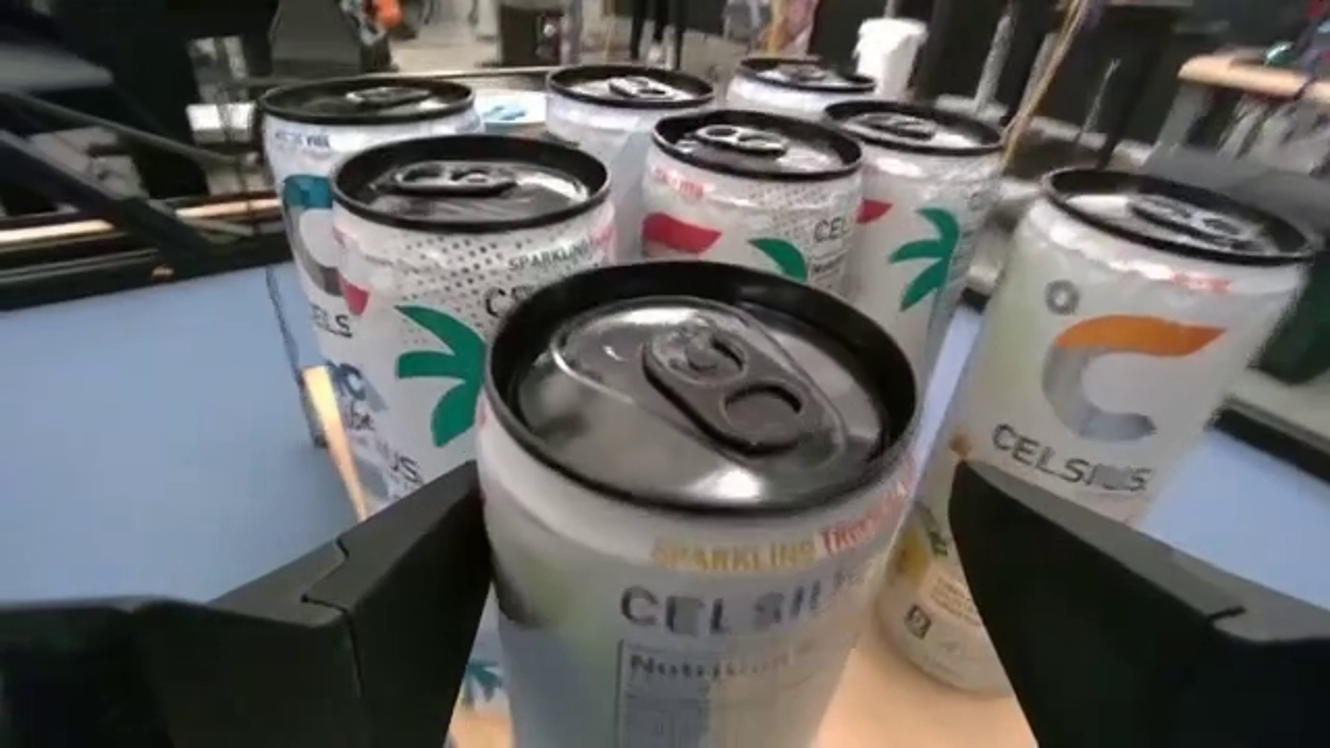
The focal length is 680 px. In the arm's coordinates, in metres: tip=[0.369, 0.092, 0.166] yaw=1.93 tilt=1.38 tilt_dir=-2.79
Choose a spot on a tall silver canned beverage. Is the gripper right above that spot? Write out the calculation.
Tall silver canned beverage: pixel (699, 408)
Spot straight below the gripper: (740, 493)
Gap right in the picture ≈ -0.008 m
Gap up in the picture ≈ -0.014 m (as if seen from straight overhead; perspective puts the point's pixel above the landing spot)
Picture right, in the arm's axes = (cos(yaw), sin(yaw)) = (cos(1.93), sin(1.93)) = (-0.352, 0.936)
Picture up, in the arm's axes = (-sin(yaw), cos(yaw)) = (-0.936, -0.352)
Move = gap right · picture right + gap up · picture up = -0.008 · (-0.352, 0.936) + (-0.014) · (-0.936, -0.352) = (0.016, -0.003) m
Goal = tip + move = (0.369, 0.092) + (0.016, -0.003) = (0.385, 0.089) m
Distance to move = √(0.016² + (-0.003)²) = 0.016 m
Lined up (within 0.02 m)? 0.016 < 0.02, so yes
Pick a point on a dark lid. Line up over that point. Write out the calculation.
Dark lid: pixel (454, 183)
Spot straight below the gripper: (740, 493)
Gap right in the picture ≈ -0.056 m
Gap up in the picture ≈ 0.051 m
Picture right, in the arm's axes = (cos(yaw), sin(yaw)) = (cos(1.93), sin(1.93)) = (-0.352, 0.936)
Picture up, in the arm's axes = (-sin(yaw), cos(yaw)) = (-0.936, -0.352)
Move = gap right · picture right + gap up · picture up = -0.056 · (-0.352, 0.936) + 0.051 · (-0.936, -0.352) = (-0.028, -0.070) m
Goal = tip + move = (0.369, 0.092) + (-0.028, -0.070) = (0.341, 0.022) m
Distance to move = √((-0.028)² + (-0.070)²) = 0.075 m
Lined up already (within 0.02 m)? 0.075 ≥ 0.02, so no
